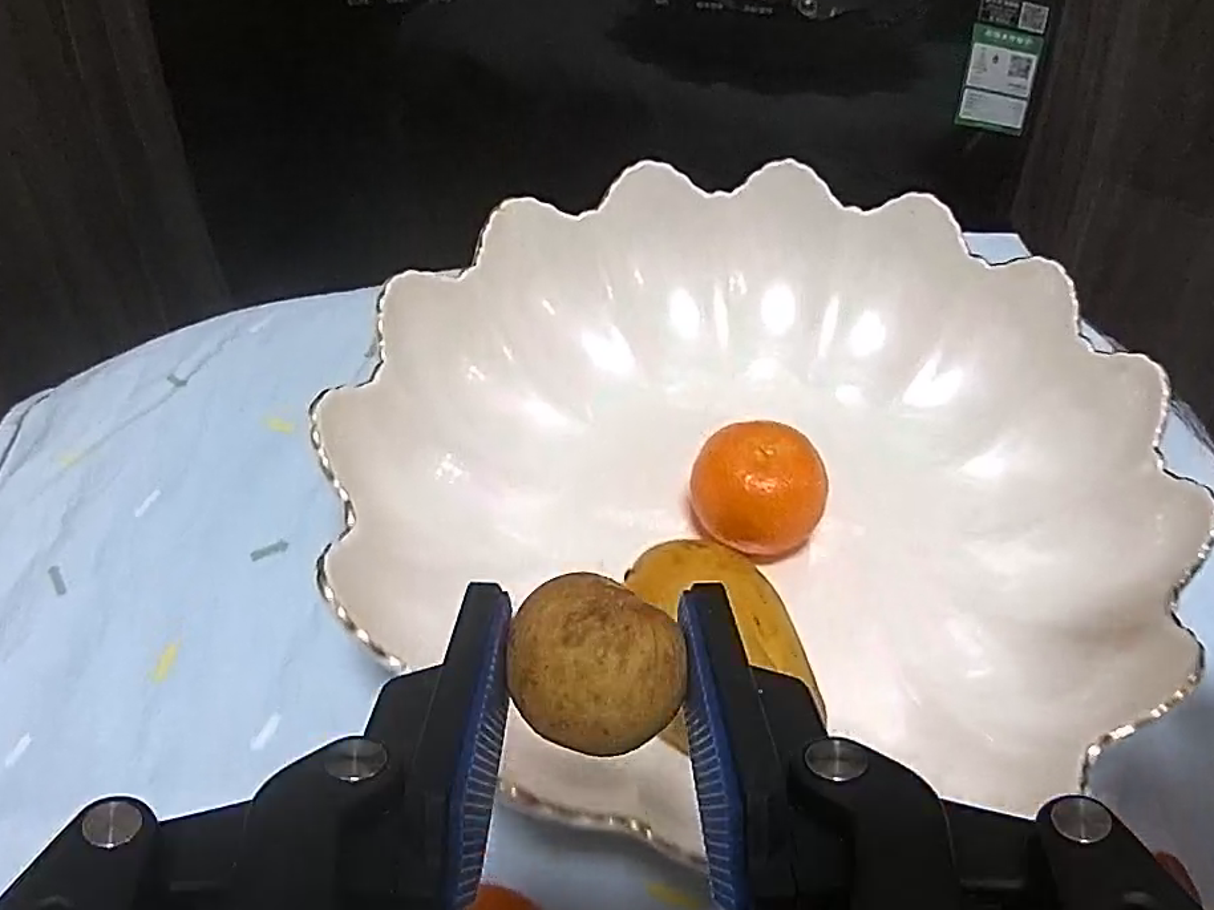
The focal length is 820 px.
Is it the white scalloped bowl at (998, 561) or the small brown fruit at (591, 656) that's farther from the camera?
the white scalloped bowl
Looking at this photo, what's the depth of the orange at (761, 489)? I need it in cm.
25.3 cm
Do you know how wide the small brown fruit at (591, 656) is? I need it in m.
0.025 m
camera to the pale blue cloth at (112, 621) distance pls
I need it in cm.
25.1 cm
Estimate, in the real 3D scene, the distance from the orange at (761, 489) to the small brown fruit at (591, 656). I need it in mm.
160 mm
